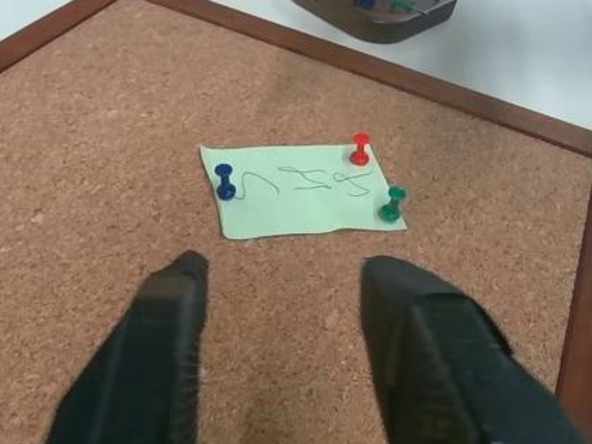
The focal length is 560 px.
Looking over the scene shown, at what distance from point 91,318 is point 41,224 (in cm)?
4.6

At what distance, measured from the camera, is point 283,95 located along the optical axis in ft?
0.874

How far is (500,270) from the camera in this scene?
21.0 centimetres

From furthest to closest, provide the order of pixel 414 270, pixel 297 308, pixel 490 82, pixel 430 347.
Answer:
pixel 490 82
pixel 297 308
pixel 414 270
pixel 430 347

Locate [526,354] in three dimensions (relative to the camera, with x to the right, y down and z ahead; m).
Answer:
(0.074, 0.043, 0.187)

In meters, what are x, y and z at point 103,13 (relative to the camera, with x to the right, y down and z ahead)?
(-0.105, -0.115, 0.296)

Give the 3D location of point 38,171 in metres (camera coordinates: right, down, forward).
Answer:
(-0.100, -0.020, 0.209)

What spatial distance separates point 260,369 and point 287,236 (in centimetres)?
5.5

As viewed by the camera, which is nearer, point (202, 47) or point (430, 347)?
point (430, 347)

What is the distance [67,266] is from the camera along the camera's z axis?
18.1cm

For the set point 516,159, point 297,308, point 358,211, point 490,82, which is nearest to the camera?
point 297,308

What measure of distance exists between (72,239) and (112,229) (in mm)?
14

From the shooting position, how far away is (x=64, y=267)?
0.180m

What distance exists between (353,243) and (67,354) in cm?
10.6

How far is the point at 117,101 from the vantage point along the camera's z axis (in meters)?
0.245

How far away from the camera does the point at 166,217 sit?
203 millimetres

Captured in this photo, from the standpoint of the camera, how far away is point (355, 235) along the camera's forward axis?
0.211 m

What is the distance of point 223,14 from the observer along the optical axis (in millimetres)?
308

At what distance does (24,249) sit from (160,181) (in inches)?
2.25

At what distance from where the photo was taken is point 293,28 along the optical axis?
13.21 inches

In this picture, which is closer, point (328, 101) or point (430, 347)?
point (430, 347)

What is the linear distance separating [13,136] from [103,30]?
94 mm

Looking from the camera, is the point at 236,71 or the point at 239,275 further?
the point at 236,71
